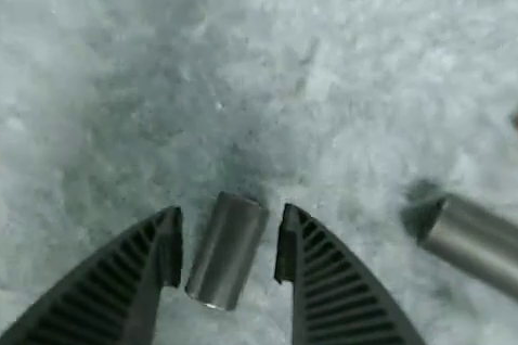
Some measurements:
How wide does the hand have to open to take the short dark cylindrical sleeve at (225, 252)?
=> 0.017m
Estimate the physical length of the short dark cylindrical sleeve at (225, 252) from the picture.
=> Maybe 0.034m.
